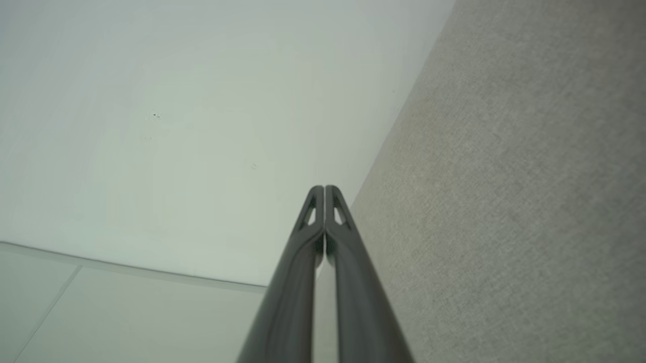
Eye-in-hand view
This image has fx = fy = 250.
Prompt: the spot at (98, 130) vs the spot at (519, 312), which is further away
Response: spot at (98, 130)

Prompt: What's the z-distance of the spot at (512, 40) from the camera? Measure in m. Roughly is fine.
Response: 0.19

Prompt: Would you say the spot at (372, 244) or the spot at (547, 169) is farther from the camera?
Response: spot at (372, 244)

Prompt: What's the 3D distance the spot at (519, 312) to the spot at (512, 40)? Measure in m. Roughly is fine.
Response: 0.20

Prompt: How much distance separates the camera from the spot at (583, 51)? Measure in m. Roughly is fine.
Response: 0.14

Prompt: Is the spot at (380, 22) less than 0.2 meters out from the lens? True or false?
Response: false

